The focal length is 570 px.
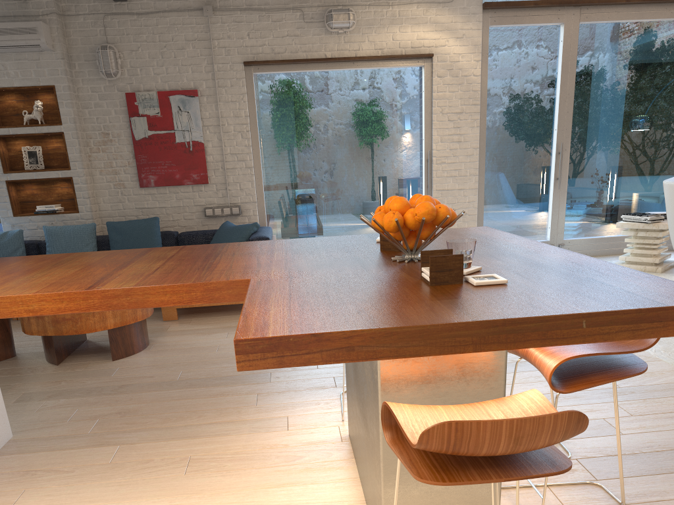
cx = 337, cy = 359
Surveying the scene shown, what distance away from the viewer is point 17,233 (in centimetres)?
586

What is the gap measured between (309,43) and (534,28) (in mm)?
2475

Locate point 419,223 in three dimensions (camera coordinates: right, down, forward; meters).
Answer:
(0.27, -0.45, 1.89)

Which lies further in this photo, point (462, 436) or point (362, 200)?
point (362, 200)

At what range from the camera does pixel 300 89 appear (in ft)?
20.5

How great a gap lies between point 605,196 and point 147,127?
17.5 ft

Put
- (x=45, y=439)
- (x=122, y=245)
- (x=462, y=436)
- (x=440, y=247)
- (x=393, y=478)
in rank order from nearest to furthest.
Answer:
1. (x=462, y=436)
2. (x=393, y=478)
3. (x=440, y=247)
4. (x=45, y=439)
5. (x=122, y=245)

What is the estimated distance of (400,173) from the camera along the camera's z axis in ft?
21.7

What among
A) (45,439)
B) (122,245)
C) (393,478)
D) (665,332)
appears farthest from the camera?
(122,245)

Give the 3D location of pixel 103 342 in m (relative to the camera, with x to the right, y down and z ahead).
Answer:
(-1.86, -0.14, 4.58)

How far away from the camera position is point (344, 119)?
6373 mm

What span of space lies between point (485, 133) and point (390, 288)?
566 centimetres

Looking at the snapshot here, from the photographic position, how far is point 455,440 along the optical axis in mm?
1140

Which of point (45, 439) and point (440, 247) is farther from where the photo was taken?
point (45, 439)

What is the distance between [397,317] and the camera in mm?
1299

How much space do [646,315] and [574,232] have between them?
634cm

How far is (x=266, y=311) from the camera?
55.8 inches

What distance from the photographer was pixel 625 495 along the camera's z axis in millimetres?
2187

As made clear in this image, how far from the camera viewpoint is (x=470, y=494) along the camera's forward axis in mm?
1765

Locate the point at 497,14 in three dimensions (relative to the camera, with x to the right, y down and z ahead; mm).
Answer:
(1718, -3683, 6127)

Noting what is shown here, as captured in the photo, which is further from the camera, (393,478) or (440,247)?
(440,247)

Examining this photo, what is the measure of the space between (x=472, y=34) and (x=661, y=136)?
8.50 feet

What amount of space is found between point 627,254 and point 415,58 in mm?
3148
